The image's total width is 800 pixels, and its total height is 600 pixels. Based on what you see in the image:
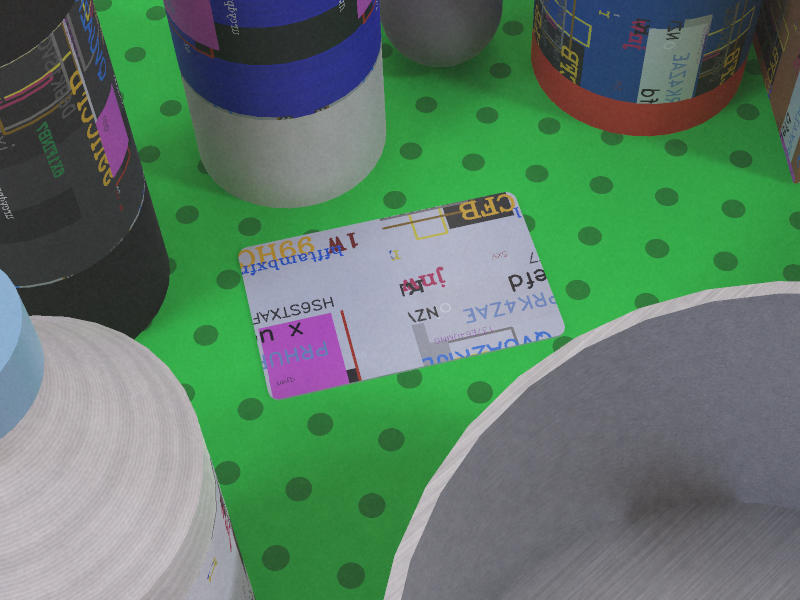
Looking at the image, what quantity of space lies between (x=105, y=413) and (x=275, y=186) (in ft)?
0.610

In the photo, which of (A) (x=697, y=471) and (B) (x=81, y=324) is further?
(A) (x=697, y=471)

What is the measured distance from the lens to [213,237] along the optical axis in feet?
1.308

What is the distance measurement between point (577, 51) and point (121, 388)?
220 mm

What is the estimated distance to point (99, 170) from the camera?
325mm

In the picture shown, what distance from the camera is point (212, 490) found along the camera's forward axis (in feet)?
0.798

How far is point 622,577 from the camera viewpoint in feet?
1.082

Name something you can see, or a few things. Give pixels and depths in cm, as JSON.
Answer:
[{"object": "card", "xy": [396, 295], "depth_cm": 38.4}]

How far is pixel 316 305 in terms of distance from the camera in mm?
383

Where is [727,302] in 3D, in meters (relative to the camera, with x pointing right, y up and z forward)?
(0.066, -0.001, 0.267)

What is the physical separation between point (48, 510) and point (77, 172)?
0.424 feet

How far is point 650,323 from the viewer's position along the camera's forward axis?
266mm

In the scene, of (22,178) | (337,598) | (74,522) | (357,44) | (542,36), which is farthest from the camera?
(542,36)

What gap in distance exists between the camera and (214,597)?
25.2 cm

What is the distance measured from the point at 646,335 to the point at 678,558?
0.288 ft

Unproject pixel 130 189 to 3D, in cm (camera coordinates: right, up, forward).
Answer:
(-7.0, 2.9, 34.4)

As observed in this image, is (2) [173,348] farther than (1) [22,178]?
Yes

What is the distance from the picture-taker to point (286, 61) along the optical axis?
353 mm
